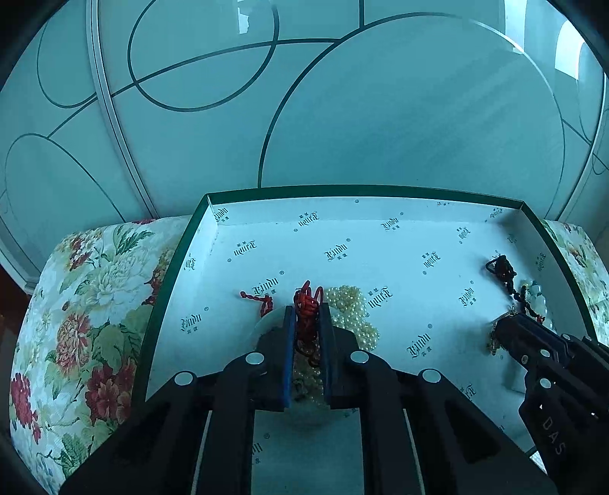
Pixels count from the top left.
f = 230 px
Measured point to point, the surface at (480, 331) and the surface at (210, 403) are 168 mm apart.
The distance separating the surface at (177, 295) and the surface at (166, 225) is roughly 117 mm.
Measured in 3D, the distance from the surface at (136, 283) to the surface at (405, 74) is 303 mm.
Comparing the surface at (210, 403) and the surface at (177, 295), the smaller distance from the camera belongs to the surface at (210, 403).
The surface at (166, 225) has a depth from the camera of 212 mm.
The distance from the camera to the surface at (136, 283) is 164 mm.
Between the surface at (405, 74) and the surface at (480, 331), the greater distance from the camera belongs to the surface at (405, 74).
